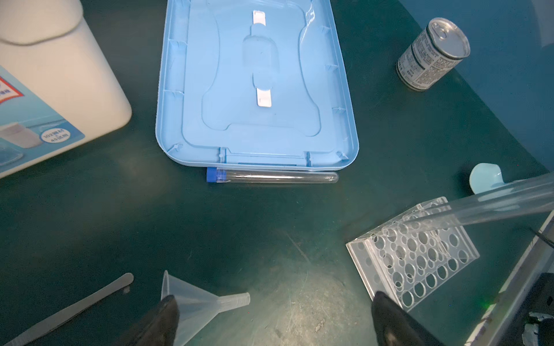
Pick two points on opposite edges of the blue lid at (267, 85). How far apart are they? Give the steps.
Physical size: about 25.1 cm
Edge pixels: (159, 85), (347, 85)
Size in pixels = 347 - 159 = 188 px
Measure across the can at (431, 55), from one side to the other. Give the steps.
Physical size: about 7.4 cm
Edge pixels: (415, 39), (447, 71)
Size in pixels = sqrt((447 - 415)^2 + (71 - 39)^2) = 45 px
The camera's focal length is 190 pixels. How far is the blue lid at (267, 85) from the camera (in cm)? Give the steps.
Distance = focal length * physical size / size in pixels = 190 * 25.1 / 188 = 25.4 cm
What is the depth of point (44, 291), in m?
0.163
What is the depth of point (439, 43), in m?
0.282
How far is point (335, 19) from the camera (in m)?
0.344
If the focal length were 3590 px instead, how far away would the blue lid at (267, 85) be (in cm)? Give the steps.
Distance = focal length * physical size / size in pixels = 3590 * 25.1 / 188 = 479.3 cm
